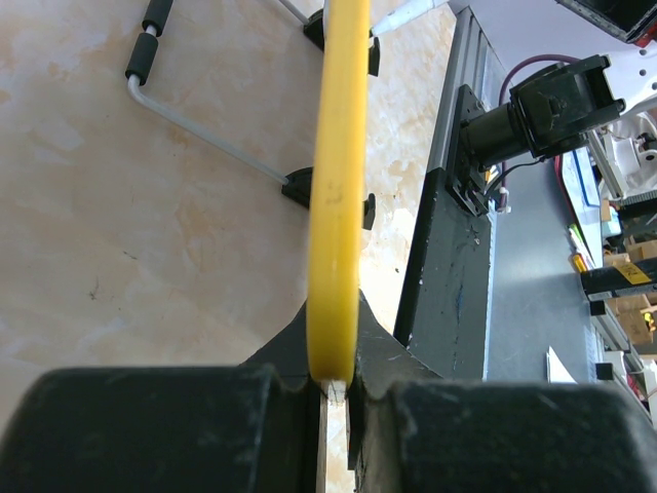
* **distance from the surface at x=378, y=99 to the surface at x=299, y=57:** 10.2 cm
* **depth gap the surface at x=617, y=296 vs the surface at x=378, y=99:** 32.0 cm
* **measured depth of the surface at x=434, y=289:** 37.0 cm
